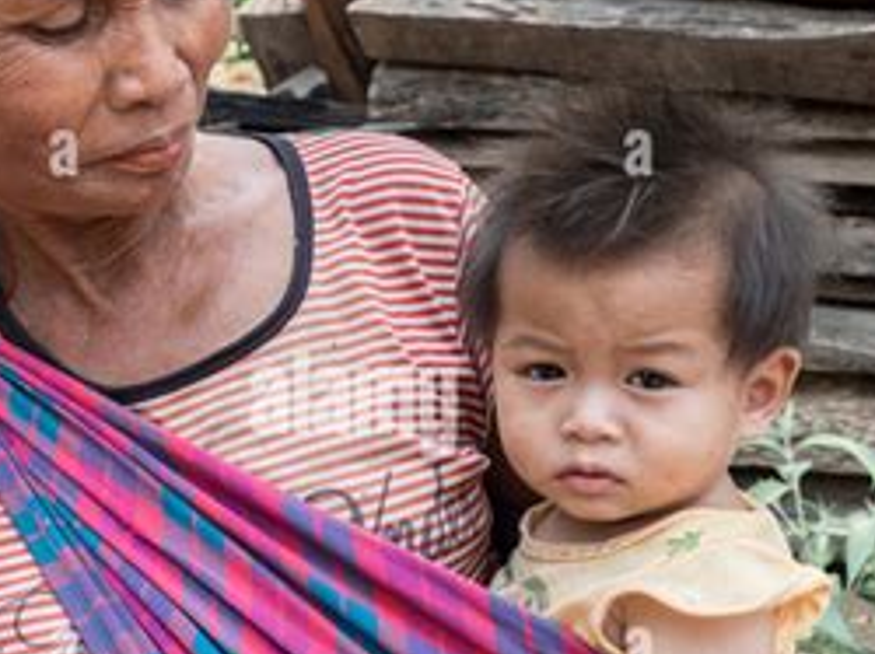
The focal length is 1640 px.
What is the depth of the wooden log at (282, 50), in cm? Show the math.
Edges: (257, 5), (279, 87)
Real span ~ 31.2 cm
Span in the image = sqrt((279 - 257)**2 + (87 - 5)**2) = 85 px
Distance from the camera = focal length * real span / span in the image = 1640 * 31.2 / 85 = 602.0 cm
